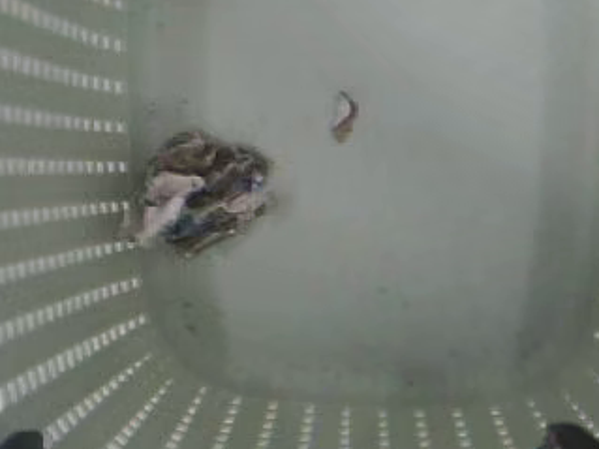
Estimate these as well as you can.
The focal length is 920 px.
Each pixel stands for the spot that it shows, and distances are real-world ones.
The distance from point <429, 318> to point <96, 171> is 3.9 inches.
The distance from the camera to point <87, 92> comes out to 9.0 inches.
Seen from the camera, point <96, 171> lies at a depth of 9.2 inches.
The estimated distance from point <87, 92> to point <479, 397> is 5.2 inches.
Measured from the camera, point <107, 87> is 9.5 inches away.
